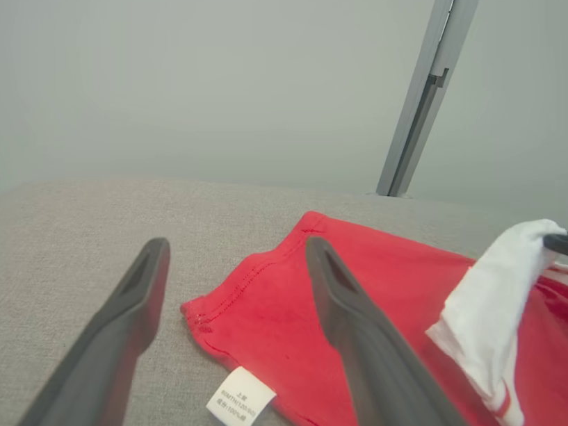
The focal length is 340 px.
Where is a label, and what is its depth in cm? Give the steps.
Position in the image: (240, 401)
Edges: (223, 423), (257, 379)
Size in the image = √((257 − 223)² + (423 − 379)²) = 56 px
Actual size ≈ 2.8 cm
Depth = focal length × actual size / size in the image = 340 × 2.8 / 56 = 17.0 cm
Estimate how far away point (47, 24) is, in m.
0.593
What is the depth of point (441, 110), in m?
0.653
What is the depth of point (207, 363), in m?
0.208
